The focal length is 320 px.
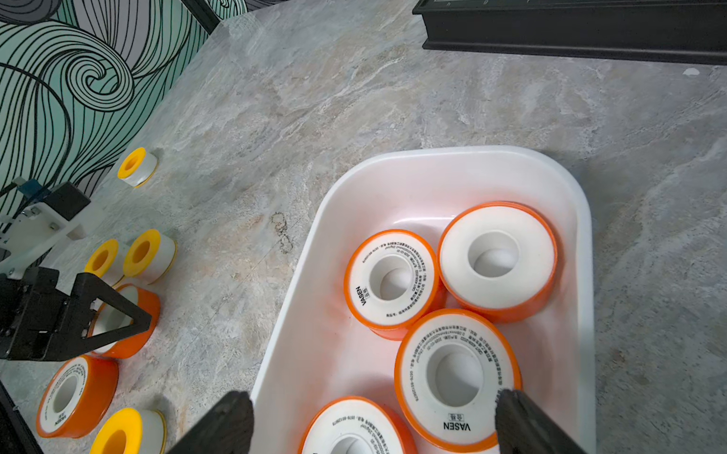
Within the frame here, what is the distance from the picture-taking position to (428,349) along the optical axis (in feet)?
0.623

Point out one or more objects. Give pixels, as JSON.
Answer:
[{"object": "storage box", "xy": [447, 154]}]

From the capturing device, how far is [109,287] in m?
0.313

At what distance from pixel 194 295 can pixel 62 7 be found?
0.599 meters

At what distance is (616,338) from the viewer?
17.6 centimetres

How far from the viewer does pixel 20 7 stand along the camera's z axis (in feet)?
1.749

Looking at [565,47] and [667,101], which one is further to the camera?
[565,47]

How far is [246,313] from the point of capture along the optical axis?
30.1 centimetres

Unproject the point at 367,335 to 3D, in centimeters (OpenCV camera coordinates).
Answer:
(0.4, 7.4, 23.3)

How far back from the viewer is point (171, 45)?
698mm

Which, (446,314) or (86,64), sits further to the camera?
(86,64)

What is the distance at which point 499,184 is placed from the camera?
19.9 cm

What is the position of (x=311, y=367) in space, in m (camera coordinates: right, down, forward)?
(-0.033, 0.085, 0.207)

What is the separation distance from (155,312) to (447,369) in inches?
12.61

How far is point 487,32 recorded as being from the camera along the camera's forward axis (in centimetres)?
31.1

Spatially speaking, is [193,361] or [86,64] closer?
[193,361]

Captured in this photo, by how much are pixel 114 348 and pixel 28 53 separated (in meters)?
0.547

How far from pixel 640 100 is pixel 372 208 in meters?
0.213
